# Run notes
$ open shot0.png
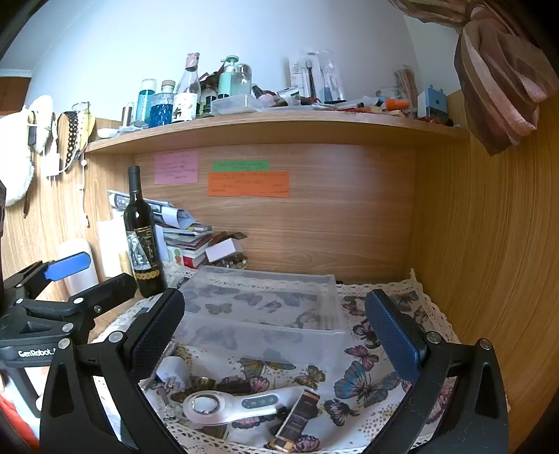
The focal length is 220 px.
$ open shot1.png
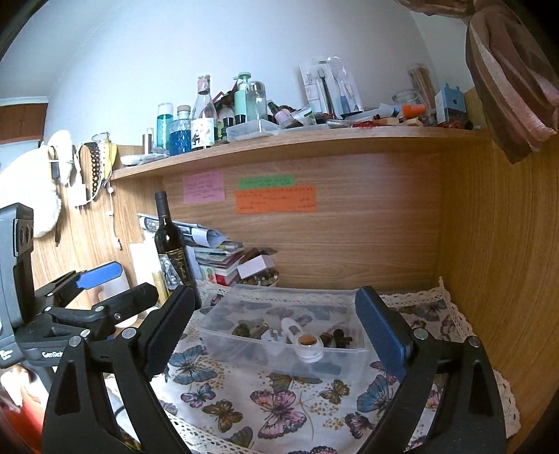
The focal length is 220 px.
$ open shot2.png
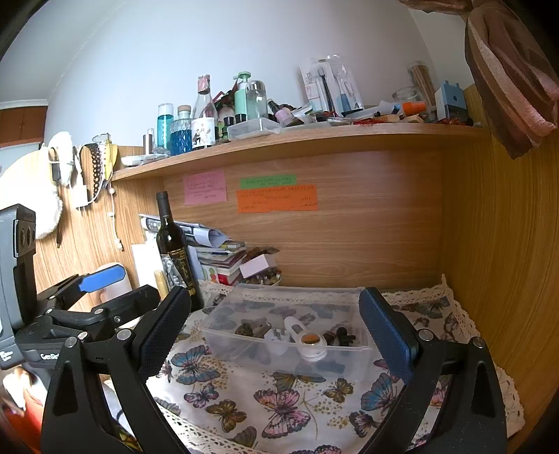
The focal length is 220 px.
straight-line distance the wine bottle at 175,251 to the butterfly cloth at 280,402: 35 cm
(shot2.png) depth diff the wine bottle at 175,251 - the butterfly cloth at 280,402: 20 cm
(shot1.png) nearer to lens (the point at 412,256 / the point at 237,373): The point at 237,373
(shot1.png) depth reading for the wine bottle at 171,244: 42 cm
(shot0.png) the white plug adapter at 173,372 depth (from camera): 20 cm
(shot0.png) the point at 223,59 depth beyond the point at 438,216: 5 cm
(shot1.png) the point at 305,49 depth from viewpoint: 41 cm
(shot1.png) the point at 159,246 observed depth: 42 cm
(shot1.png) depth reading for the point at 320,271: 53 cm
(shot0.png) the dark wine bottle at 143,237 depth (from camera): 38 cm
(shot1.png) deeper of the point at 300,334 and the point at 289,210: The point at 289,210
